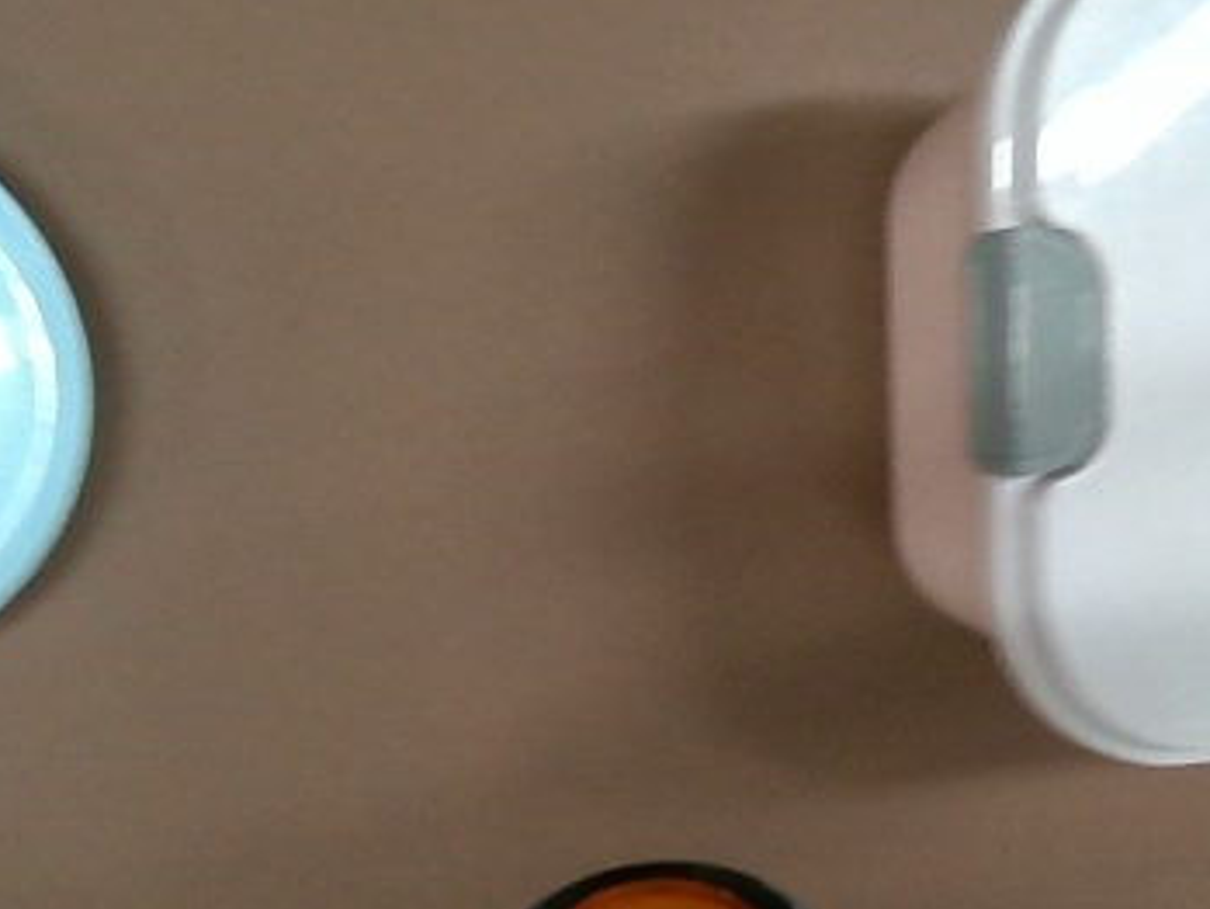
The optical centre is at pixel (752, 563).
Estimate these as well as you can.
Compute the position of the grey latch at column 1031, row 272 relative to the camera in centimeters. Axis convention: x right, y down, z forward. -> (7.3, -7.6, 35.3)
